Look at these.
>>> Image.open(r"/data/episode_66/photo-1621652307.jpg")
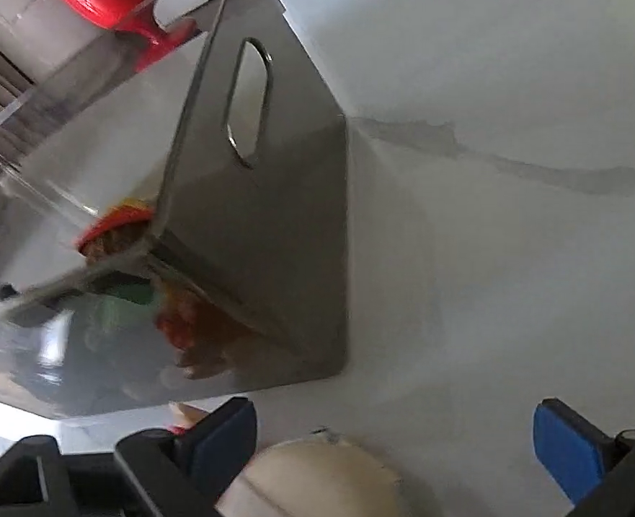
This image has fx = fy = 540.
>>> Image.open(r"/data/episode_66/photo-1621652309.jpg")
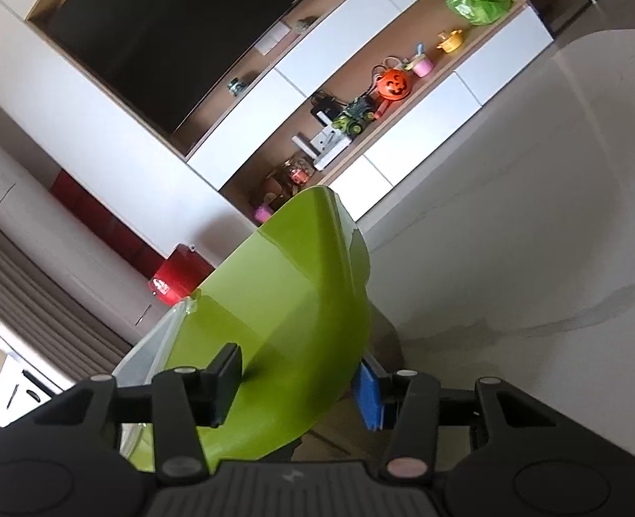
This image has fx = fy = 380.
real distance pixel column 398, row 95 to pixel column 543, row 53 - 34 inches
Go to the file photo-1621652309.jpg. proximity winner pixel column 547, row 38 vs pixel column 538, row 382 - Pixel column 538, row 382
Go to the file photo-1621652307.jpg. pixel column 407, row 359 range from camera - 11 inches
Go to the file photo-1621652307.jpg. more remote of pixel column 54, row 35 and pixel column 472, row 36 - Pixel column 54, row 35
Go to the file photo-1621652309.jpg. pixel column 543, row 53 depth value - 61 inches
